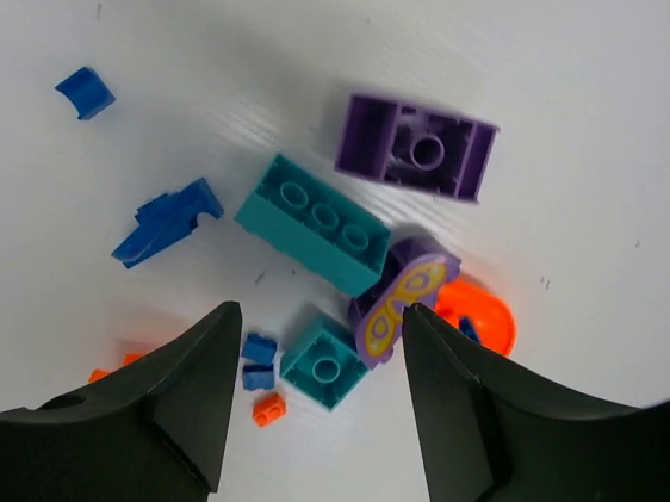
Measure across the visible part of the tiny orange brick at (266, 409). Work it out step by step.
Physical size ~ 1.9 cm
Opposite edges: (252, 418), (285, 399)
Apparent size = sqrt((285 - 252)**2 + (418 - 399)**2) = 38 px
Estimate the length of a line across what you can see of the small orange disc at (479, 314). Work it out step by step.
Physical size ~ 2.0 cm
Opposite edges: (472, 326), (494, 293)
Apparent size = sqrt((494 - 472)**2 + (326 - 293)**2) = 40 px
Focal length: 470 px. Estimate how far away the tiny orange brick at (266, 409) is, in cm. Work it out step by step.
Distance from the camera = focal length * physical size / apparent size = 470 * 1.9 / 38 = 23.5 cm
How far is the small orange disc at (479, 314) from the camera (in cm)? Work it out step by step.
Distance from the camera = focal length * physical size / apparent size = 470 * 2.0 / 40 = 23.5 cm
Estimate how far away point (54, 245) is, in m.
0.215
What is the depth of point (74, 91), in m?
0.195
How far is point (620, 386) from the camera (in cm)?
25.9
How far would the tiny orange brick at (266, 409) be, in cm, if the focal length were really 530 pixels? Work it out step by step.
Distance from the camera = focal length * physical size / apparent size = 530 * 1.9 / 38 = 26.5 cm
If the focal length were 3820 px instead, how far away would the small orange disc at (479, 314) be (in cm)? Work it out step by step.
Distance from the camera = focal length * physical size / apparent size = 3820 * 2.0 / 40 = 191.0 cm
